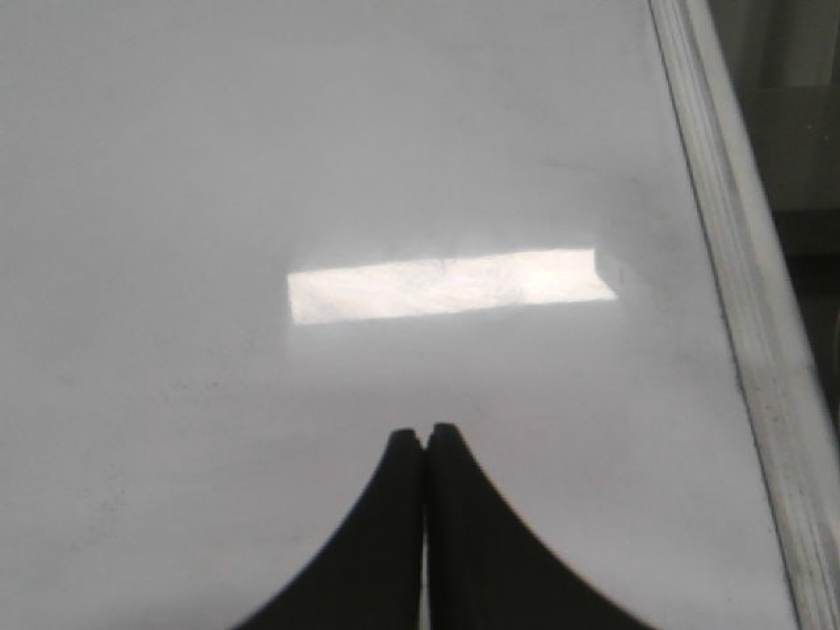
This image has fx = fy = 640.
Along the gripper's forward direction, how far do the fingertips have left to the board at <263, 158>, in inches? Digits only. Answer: 5.3
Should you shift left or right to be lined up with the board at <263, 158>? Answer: left
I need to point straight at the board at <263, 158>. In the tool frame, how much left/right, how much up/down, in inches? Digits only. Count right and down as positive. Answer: (-2.2, -1.5)
